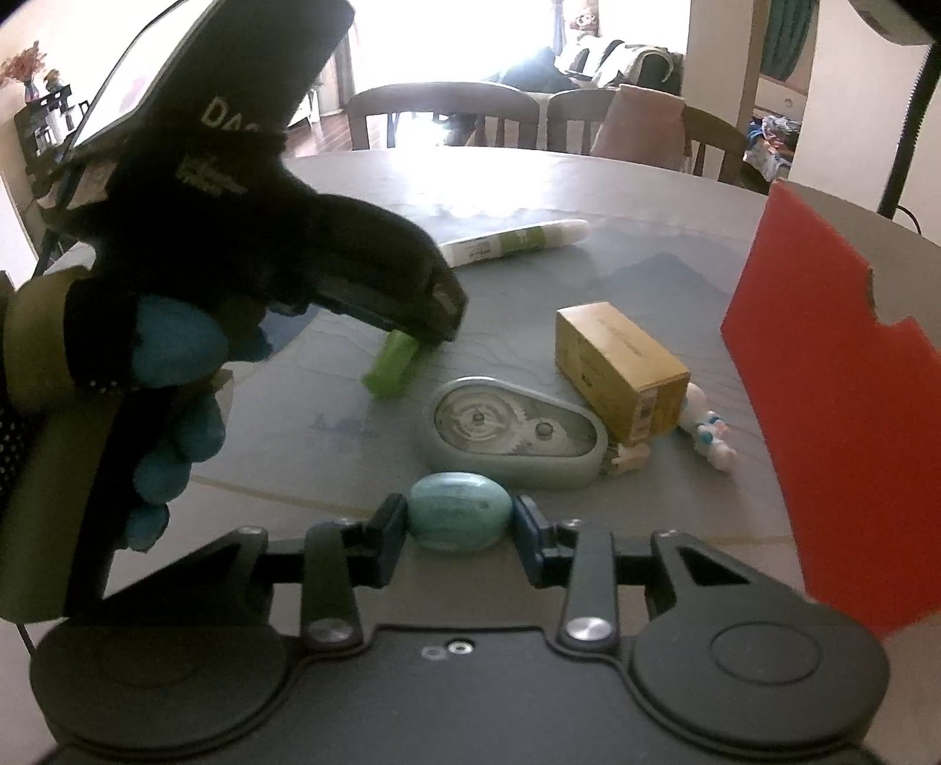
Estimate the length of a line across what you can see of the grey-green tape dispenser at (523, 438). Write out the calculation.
Physical size ≈ 7.6 cm
Edges: (422, 415), (604, 457)
Size in pixels = √((604 − 422)² + (457 − 415)²) = 187 px
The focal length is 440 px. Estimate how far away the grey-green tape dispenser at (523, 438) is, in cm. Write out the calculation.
Distance from the camera = focal length × physical size ÷ size in pixels = 440 × 7.6 ÷ 187 = 17.9 cm
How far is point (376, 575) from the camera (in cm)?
9.4
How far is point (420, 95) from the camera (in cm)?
77.1
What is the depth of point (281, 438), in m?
0.196
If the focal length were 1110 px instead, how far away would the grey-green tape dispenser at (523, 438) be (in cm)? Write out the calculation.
Distance from the camera = focal length × physical size ÷ size in pixels = 1110 × 7.6 ÷ 187 = 45.1 cm
